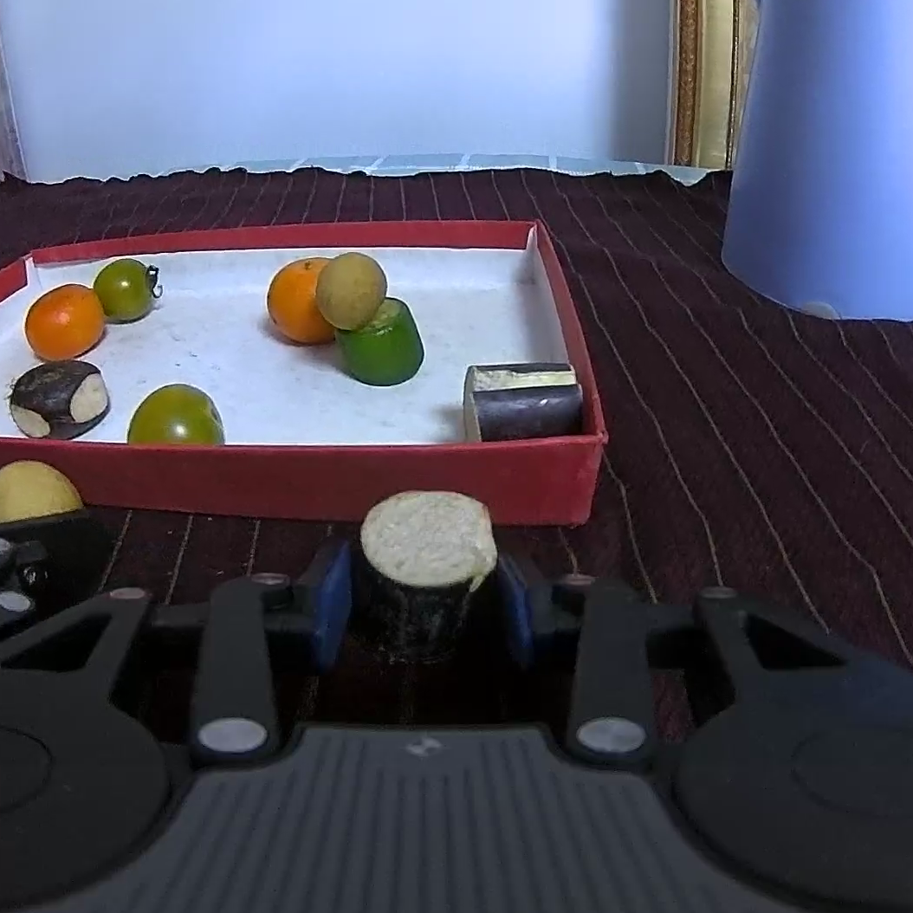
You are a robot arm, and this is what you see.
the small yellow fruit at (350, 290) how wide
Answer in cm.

2.6

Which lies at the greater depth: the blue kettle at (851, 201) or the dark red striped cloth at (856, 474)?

blue kettle

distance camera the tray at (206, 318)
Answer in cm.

32.3

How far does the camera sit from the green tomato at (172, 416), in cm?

19.8

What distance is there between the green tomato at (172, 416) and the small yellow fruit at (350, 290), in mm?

80

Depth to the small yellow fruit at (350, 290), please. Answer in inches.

9.3

